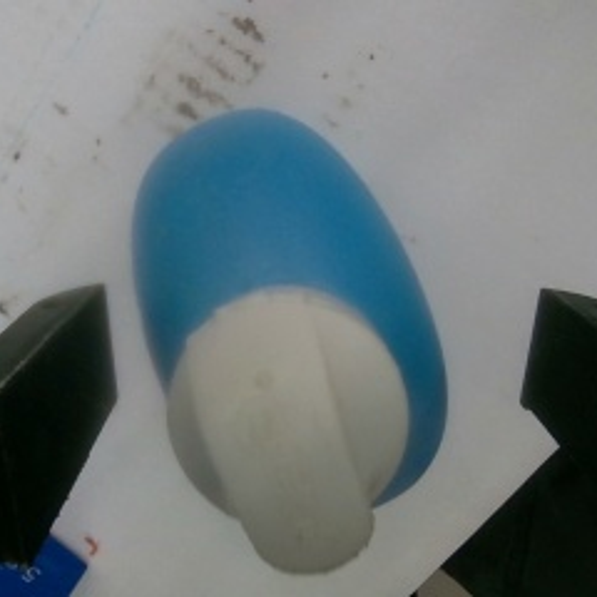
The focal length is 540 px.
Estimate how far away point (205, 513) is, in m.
0.28
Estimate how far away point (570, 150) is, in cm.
23.6
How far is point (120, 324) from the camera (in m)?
0.27
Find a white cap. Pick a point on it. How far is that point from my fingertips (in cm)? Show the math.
Where the fingertips would meet: pixel (312, 334), depth ≈ 11.4 cm
White cap: pixel (287, 374), depth ≈ 6.4 cm
Ahead = object depth - fingertip depth = 6.4 - 11.4 = -5.0 cm
Right of the fingertips ≈ -0.7 cm
Down from the fingertips ≈ 0.1 cm
Total distance = sqrt(ahead^2 + right^2 + down^2) = sqrt((-5.0)^2 + (-0.7)^2 + 0.1^2) = 5.0 cm
